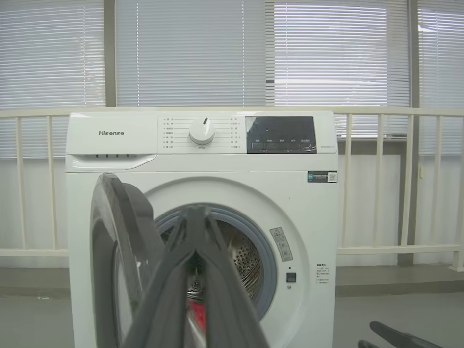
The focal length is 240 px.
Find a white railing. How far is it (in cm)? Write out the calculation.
Location: (459, 246)
Opposite edges: (350, 254), (352, 106)
Span in pixels = sqrt((352 - 350)^2 + (254 - 106)^2) = 148 px
True span ≈ 73.6 cm
Distance = focal length * true span / span in pixels = 240 * 73.6 / 148 = 119.4 cm
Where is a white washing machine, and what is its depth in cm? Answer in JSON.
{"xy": [247, 162], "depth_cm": 48.9}
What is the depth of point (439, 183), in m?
1.16
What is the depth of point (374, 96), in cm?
119.5
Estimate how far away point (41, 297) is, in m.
1.12
